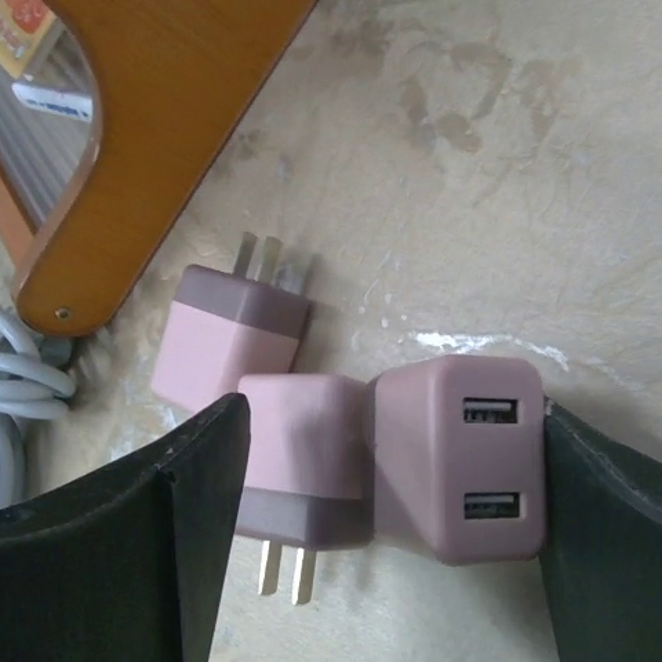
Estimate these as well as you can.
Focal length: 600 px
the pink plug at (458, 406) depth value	4.7 inches.
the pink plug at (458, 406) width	1.4 inches.
